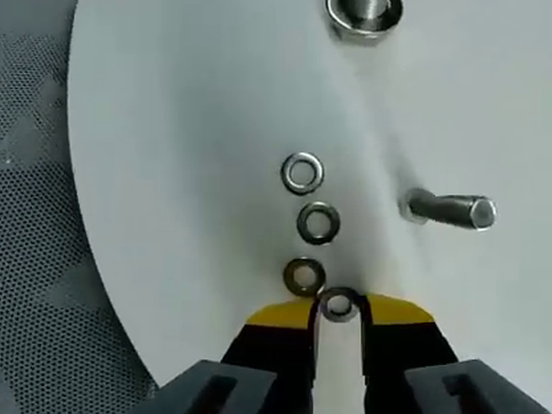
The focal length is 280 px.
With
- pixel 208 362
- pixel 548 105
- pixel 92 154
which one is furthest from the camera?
pixel 92 154

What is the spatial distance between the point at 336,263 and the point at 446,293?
59 millimetres

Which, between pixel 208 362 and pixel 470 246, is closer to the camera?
pixel 208 362

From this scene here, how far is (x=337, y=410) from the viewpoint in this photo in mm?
132

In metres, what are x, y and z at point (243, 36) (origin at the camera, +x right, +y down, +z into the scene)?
(-0.021, -0.089, 0.130)

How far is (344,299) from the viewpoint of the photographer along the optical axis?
127 millimetres

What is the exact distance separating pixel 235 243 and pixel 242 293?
0.026m

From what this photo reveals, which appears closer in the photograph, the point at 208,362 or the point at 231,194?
the point at 208,362

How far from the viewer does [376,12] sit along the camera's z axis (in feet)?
0.314

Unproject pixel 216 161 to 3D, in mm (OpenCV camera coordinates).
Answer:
(-29, -22, 135)

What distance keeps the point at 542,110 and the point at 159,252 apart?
23.3 cm

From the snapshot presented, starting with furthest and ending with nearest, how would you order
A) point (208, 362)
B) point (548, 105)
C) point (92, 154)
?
point (92, 154) > point (548, 105) > point (208, 362)

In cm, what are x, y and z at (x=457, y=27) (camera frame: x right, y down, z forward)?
(9.6, -9.9, 10.7)

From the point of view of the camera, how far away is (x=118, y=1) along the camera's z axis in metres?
0.148

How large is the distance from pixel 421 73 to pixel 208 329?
0.572ft

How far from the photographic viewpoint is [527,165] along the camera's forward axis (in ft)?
0.343

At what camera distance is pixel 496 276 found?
0.111 m

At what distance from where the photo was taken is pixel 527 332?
0.108 m

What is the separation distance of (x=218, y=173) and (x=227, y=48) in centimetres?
6.7

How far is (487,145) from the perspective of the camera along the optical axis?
10.9cm

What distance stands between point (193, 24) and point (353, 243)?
15.1 centimetres

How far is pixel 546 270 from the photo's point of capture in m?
0.104
